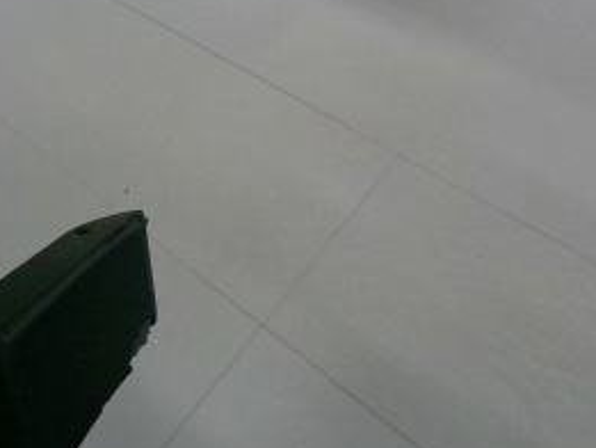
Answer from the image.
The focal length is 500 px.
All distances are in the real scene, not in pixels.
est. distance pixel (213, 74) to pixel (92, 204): 8.6 centimetres.
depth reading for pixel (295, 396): 18.0 centimetres.
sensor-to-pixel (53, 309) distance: 6.8 centimetres.
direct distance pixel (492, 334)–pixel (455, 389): 2.4 centimetres.
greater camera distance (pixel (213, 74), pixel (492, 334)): Pixel (213, 74).
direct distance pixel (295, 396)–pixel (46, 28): 24.9 centimetres.
